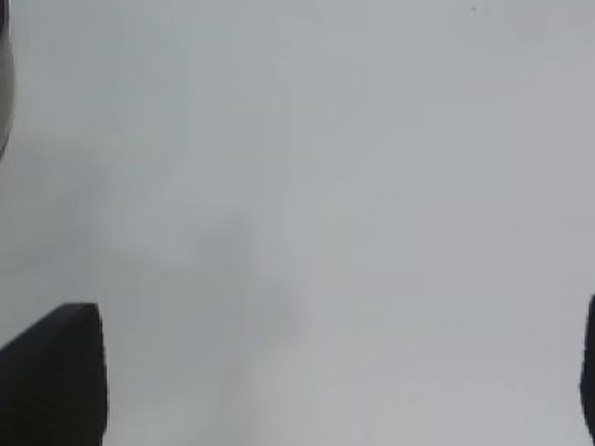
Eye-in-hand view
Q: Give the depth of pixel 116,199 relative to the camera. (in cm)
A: About 42.8 cm.
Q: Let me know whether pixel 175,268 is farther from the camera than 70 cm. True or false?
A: False.
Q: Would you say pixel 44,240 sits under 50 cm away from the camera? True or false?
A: True.
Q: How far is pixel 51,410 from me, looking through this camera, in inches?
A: About 4.1 in from the camera.
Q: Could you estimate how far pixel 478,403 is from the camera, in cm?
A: About 35.4 cm from the camera.
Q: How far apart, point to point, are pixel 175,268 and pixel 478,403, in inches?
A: I'd say 6.4 in.
